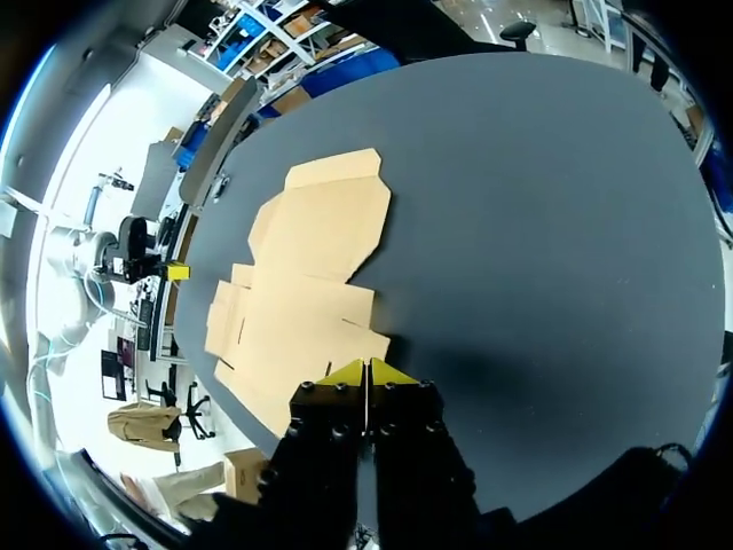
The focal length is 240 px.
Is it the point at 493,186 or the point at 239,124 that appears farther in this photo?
the point at 239,124

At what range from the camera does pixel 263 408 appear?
27.7 cm

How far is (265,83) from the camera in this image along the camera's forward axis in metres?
2.307

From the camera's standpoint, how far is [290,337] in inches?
11.16

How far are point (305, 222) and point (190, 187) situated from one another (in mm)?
1689

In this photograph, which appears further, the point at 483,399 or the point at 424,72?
the point at 424,72

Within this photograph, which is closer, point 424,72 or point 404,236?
point 404,236

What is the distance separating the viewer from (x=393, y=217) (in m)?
0.251

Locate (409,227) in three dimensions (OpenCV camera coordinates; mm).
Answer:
(40, -48, 237)

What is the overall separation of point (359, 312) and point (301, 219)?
6.75 inches

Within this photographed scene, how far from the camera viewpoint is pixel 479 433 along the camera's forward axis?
0.151 meters

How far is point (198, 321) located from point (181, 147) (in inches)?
77.66

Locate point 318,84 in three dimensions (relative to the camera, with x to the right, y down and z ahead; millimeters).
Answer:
(-513, -1954, 1860)

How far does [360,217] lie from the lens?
0.272m

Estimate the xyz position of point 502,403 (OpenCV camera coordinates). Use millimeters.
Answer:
(105, 102, 150)

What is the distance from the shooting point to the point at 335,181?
1.041 feet

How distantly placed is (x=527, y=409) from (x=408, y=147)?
30.4 cm

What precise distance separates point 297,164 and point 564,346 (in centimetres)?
45.7

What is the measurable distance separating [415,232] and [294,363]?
0.672 ft

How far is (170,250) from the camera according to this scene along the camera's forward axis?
1.031 m

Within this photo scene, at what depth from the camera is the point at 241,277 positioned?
0.372 m

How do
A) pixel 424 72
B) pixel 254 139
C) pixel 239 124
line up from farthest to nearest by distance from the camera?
pixel 239 124, pixel 254 139, pixel 424 72

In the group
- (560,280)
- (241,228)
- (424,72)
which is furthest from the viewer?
(241,228)
